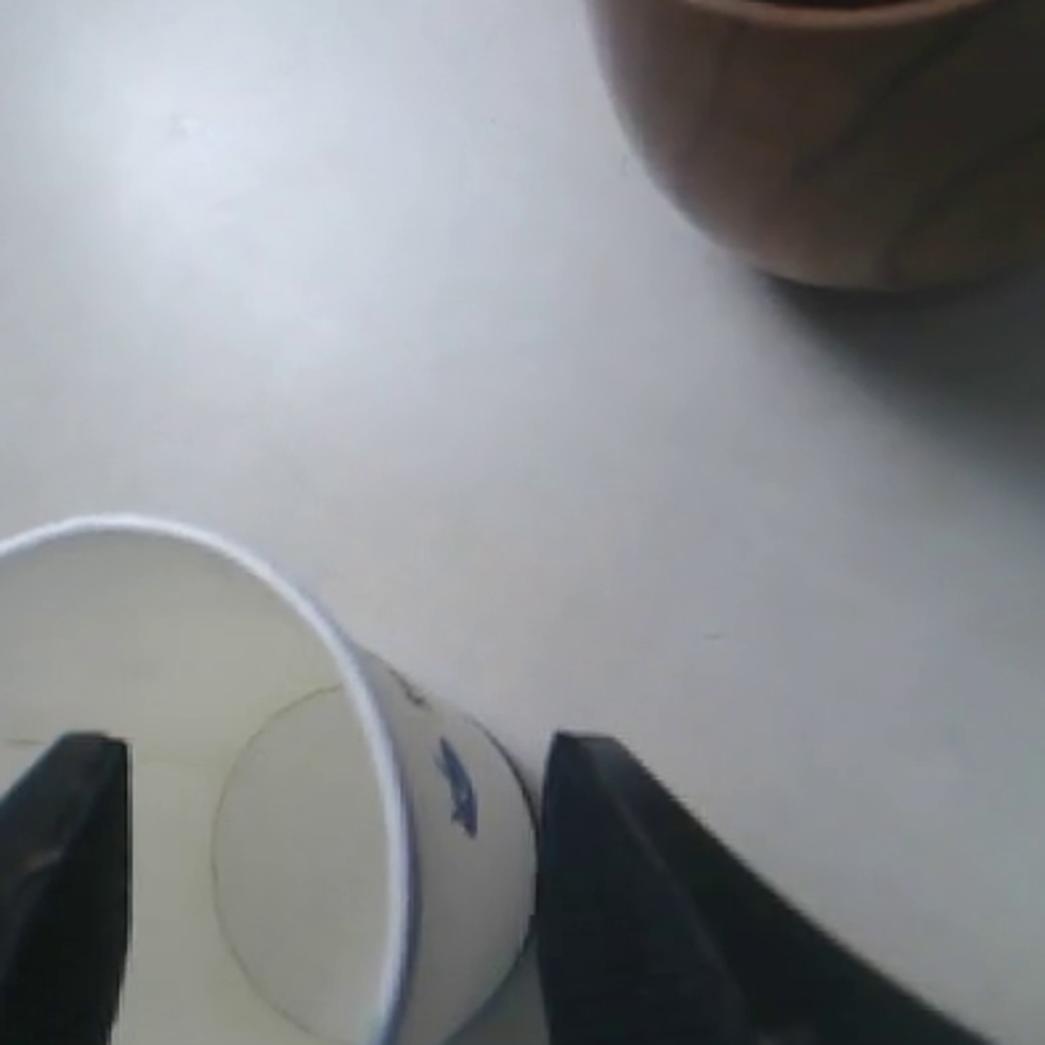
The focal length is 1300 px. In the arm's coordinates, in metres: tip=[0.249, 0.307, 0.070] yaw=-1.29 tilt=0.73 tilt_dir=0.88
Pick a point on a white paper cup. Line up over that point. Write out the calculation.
White paper cup: pixel (9, 696)
Where the gripper would land: (422, 820)
Offset right in the image ≈ -0.056 m
Offset up in the image ≈ 0.013 m
Image right, in the arm's axes = (cos(yaw), sin(yaw)) = (cos(-1.29), sin(-1.29)) = (0.277, -0.961)
Image up, in the arm's axes = (-sin(yaw), cos(yaw)) = (0.961, 0.277)
Move = offset right × image right + offset up × image up = -0.056 × (0.277, -0.961) + 0.013 × (0.961, 0.277) = (-0.003, 0.057) m
Goal = tip + move = (0.249, 0.307) + (-0.003, 0.057) = (0.246, 0.364) m
Distance to move = √((-0.003)² + 0.057²) = 0.057 m
Lined up to begin with (within 0.02 m)? 0.057 ≥ 0.02, so no
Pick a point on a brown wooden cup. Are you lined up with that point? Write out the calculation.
Brown wooden cup: pixel (881, 120)
Where the gripper would land: (422, 820)
Offset right in the image ≈ 0.050 m
Offset up in the image ≈ 0.072 m
Image right, in the arm's axes = (cos(yaw), sin(yaw)) = (cos(-1.29), sin(-1.29)) = (0.277, -0.961)
Image up, in the arm's axes = (-sin(yaw), cos(yaw)) = (0.961, 0.277)
Move = offset right × image right + offset up × image up = 0.050 × (0.277, -0.961) + 0.072 × (0.961, 0.277) = (0.083, -0.028) m
Goal = tip + move = (0.249, 0.307) + (0.083, -0.028) = (0.332, 0.279) m
Distance to move = √(0.083² + (-0.028)²) = 0.088 m
Lined up (within 0.02 m)? 0.088 ≥ 0.02, so no
